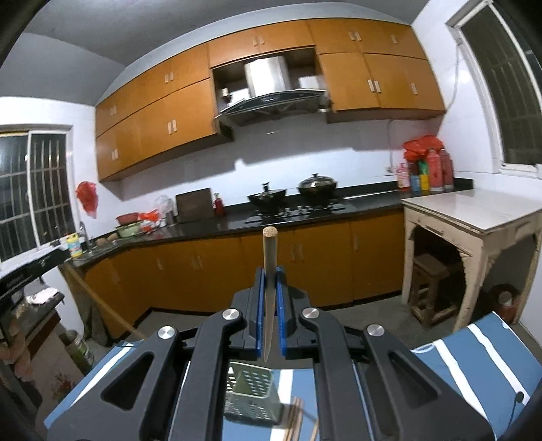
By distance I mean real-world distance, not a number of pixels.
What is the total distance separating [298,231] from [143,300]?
165.5 centimetres

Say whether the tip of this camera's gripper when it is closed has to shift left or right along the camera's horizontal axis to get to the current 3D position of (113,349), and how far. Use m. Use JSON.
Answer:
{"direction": "left", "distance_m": 0.534}

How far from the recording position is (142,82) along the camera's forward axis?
58.34 inches

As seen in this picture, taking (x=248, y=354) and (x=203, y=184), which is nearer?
(x=248, y=354)

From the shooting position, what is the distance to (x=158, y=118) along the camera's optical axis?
5.076ft

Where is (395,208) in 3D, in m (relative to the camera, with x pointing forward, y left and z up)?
(1.243, -0.851, 0.078)

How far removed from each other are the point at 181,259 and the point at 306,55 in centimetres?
203.2

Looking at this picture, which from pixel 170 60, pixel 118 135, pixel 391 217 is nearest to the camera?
pixel 391 217

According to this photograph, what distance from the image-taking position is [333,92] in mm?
1321

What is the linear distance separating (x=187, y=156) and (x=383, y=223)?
74.42 inches

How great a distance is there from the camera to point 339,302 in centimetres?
147.4

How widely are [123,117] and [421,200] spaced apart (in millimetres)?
2725

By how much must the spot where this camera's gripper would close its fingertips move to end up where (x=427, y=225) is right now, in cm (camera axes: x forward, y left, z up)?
(77.4, -84.8, 1.0)

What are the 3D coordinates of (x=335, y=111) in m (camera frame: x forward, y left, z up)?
(1.369, -0.486, 0.817)

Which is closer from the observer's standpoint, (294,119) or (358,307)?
(358,307)

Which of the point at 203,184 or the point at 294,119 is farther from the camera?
the point at 203,184

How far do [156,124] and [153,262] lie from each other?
1.24 meters

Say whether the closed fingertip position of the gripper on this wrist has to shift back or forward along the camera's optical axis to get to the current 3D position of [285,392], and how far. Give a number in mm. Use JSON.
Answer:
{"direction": "forward", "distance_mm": 207}

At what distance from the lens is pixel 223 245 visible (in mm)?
1472

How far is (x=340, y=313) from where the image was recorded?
1.42 metres

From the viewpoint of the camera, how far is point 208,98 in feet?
4.77

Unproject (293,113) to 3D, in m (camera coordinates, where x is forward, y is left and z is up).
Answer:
(1.701, -0.206, 0.954)

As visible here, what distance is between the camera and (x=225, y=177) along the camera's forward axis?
6.418 ft

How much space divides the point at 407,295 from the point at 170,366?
1.69m

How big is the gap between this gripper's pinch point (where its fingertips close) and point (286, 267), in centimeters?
135.7

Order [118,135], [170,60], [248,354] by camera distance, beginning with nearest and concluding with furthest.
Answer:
1. [248,354]
2. [170,60]
3. [118,135]

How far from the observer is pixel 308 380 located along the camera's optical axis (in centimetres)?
35.9
